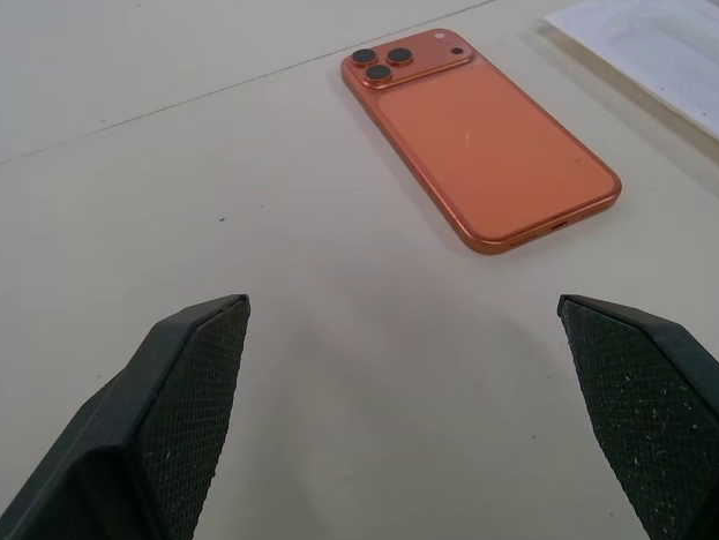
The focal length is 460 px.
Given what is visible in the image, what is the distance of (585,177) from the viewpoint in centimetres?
18.8

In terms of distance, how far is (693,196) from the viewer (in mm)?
185

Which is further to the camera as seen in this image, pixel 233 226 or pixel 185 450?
pixel 233 226

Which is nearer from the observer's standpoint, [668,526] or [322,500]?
[668,526]

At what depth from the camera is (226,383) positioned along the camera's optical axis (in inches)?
3.42

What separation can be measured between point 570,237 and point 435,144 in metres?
0.07

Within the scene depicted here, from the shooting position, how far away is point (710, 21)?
0.26 metres

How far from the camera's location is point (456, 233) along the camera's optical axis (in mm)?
184

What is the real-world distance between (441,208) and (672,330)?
4.93 inches

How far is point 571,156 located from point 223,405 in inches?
7.03

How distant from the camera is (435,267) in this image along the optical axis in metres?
0.17

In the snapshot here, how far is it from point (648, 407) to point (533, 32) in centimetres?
27.0

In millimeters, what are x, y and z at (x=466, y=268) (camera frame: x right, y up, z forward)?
(41, 1, 172)

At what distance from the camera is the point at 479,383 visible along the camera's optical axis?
136 mm

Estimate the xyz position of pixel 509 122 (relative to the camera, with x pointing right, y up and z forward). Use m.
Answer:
(0.071, 0.070, 0.213)

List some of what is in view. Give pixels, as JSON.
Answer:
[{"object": "phone", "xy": [478, 135]}]

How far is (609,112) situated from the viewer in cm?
22.4

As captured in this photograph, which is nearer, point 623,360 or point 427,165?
point 623,360
